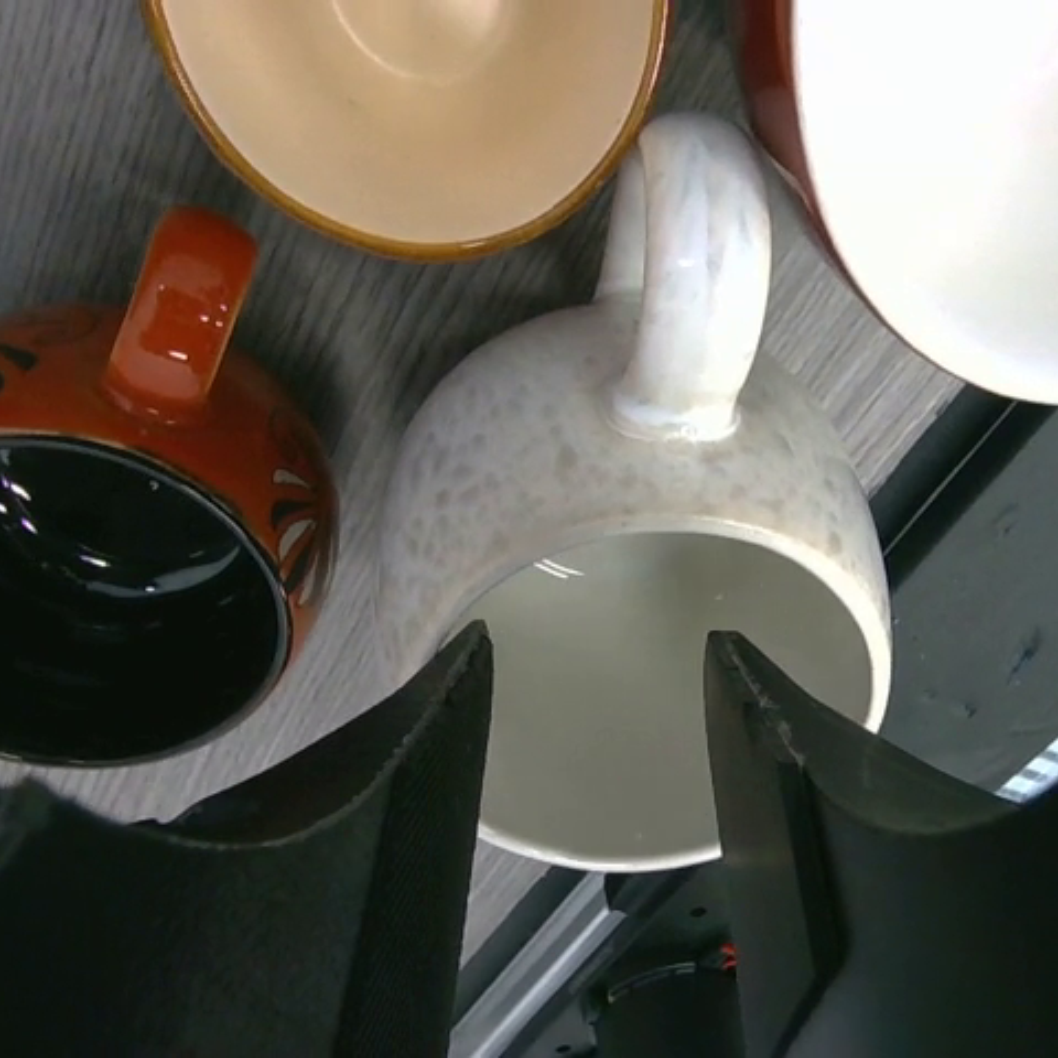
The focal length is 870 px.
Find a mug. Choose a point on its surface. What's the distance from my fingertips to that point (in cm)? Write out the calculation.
Where the fingertips would meet: at (604, 640), depth ≈ 14.9 cm
Mug: at (618, 486), depth ≈ 12.1 cm
Ahead = object depth - fingertip depth = 12.1 - 14.9 = -2.8 cm
Right of the fingertips ≈ 0.3 cm
Down from the fingertips ≈ -2.5 cm
Straight-line distance = sqrt(ahead^2 + right^2 + down^2) = sqrt((-2.8)^2 + 0.3^2 + (-2.5)^2) = 3.8 cm
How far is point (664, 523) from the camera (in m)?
0.12
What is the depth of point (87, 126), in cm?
15.2
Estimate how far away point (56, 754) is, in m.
0.16
